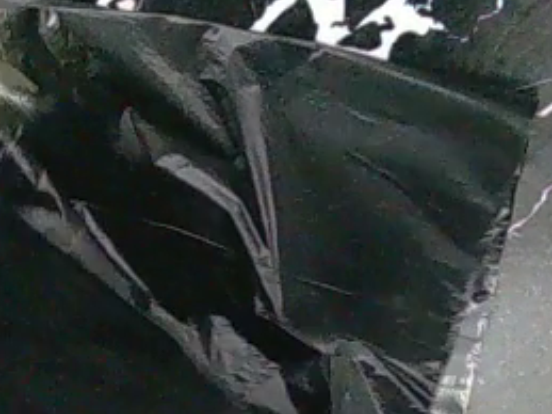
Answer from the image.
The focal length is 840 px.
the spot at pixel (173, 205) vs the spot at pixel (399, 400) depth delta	6 cm
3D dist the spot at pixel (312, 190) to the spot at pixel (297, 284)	2 cm
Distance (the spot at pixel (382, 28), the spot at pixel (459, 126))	2 cm
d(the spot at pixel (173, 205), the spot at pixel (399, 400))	8 cm
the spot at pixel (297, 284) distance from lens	17 cm
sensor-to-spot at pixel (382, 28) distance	16 cm
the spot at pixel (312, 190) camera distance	17 cm
